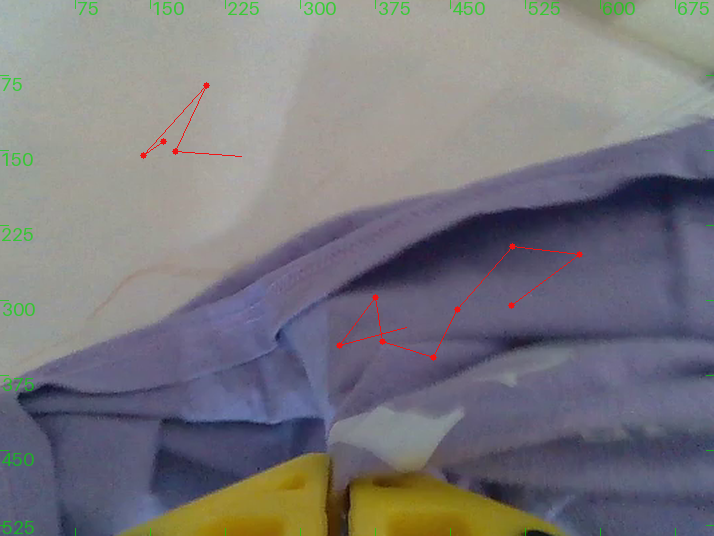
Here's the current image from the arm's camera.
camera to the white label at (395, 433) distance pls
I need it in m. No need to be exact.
0.09 m from the camera.
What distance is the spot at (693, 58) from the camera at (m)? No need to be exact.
0.66 m from the camera.
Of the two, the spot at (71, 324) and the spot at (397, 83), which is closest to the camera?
It's the spot at (71, 324).
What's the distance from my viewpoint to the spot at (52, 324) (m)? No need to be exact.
Depth: 0.19 m.
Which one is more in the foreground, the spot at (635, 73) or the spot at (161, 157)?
The spot at (161, 157) is the nearer one.
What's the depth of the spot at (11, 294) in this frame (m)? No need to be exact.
It's about 0.18 m away.
